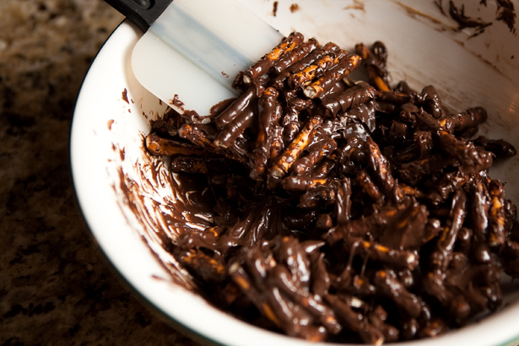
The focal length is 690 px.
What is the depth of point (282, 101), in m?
0.325
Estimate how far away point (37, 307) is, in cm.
32.0
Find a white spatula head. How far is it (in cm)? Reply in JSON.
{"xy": [201, 49], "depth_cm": 33.0}
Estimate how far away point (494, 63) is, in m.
0.351
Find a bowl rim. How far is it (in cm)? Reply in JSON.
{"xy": [294, 342], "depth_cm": 24.5}
